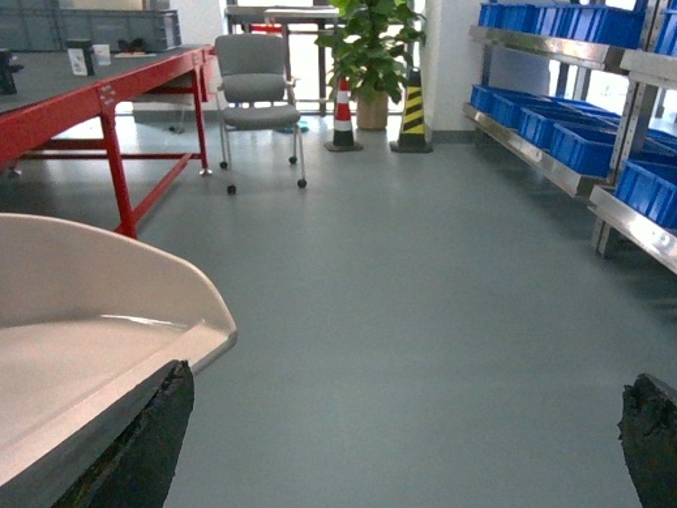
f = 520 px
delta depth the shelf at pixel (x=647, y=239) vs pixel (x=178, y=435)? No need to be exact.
1835 millimetres.
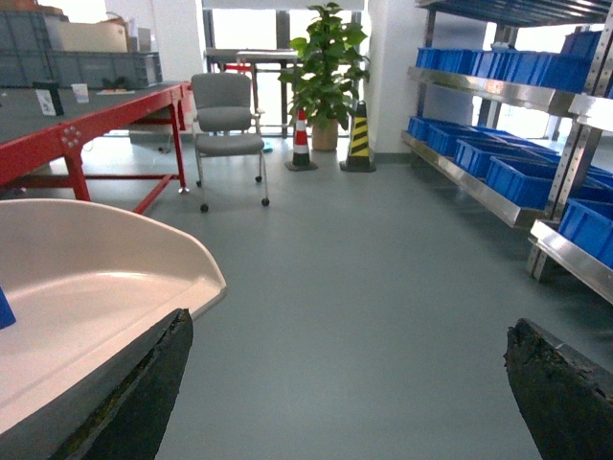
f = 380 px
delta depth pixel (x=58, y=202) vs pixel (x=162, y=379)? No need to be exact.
207 millimetres.
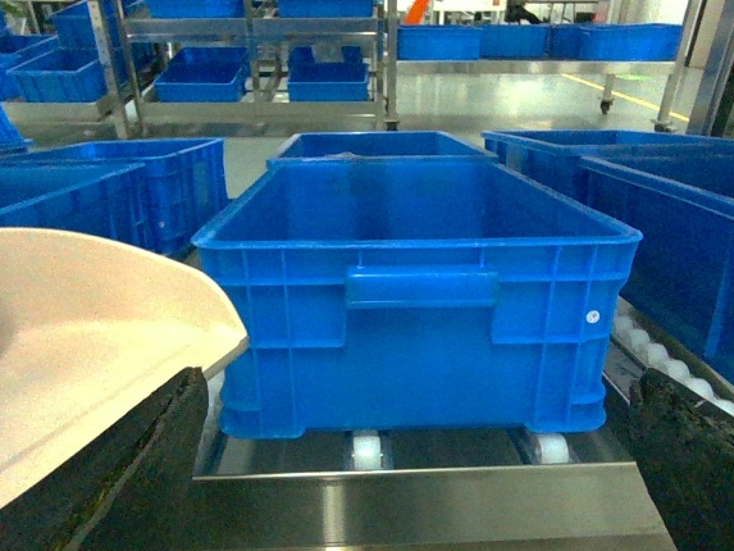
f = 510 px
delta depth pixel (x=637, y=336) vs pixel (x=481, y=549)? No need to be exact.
211 millimetres.
